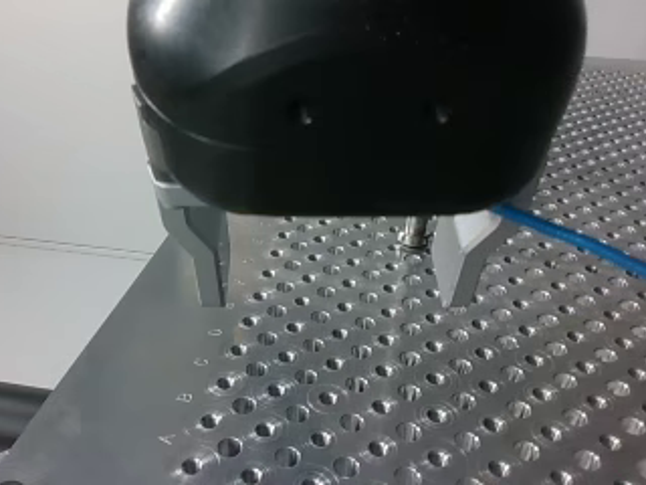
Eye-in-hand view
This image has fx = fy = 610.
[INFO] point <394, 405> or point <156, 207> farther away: point <156, 207>
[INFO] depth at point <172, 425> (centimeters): 21
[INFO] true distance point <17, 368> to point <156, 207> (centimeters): 49
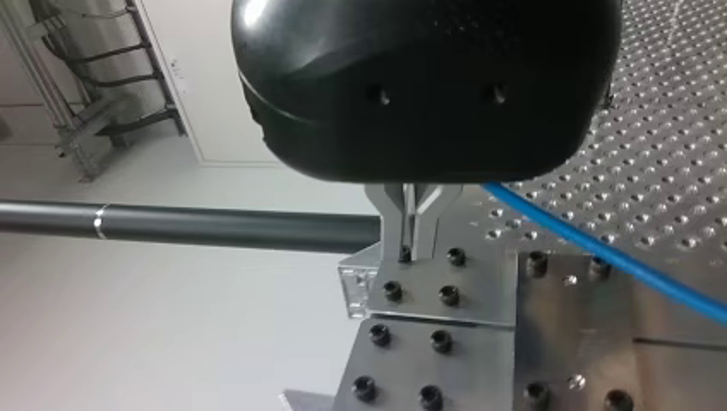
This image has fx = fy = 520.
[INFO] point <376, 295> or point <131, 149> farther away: point <131, 149>
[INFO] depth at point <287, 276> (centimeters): 133
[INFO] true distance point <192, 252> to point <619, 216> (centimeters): 133
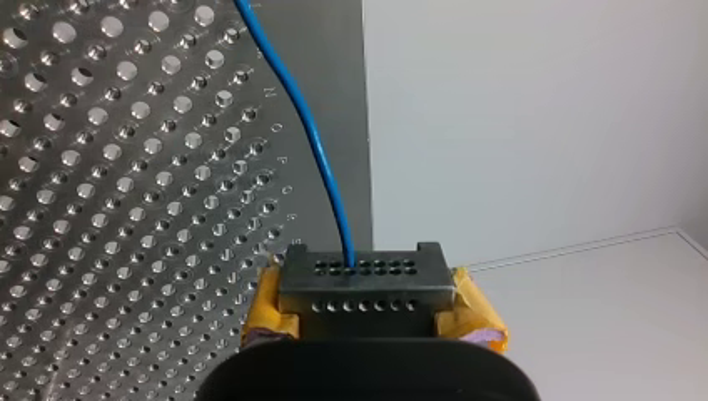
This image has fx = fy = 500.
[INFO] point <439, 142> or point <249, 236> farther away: point <439, 142>
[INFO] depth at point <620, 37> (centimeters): 100
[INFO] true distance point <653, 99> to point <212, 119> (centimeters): 115
